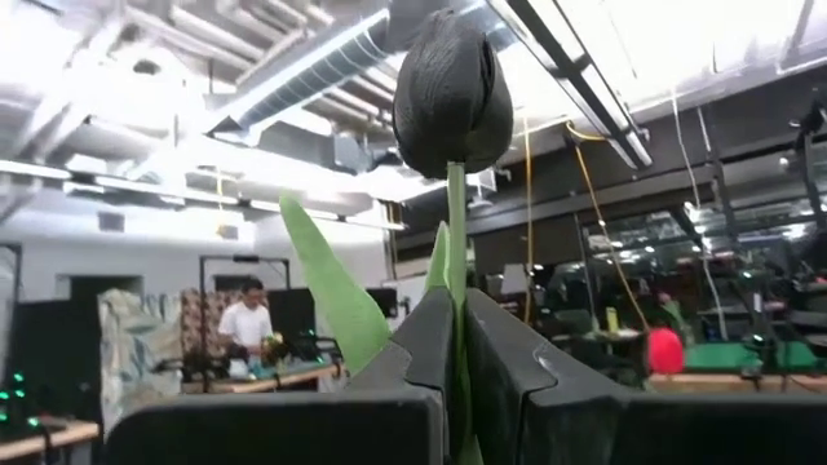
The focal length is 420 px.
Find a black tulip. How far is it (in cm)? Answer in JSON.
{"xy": [452, 98], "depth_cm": 9.2}
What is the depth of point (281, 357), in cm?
363.3
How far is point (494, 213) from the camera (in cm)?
533.3
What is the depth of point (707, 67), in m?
3.80
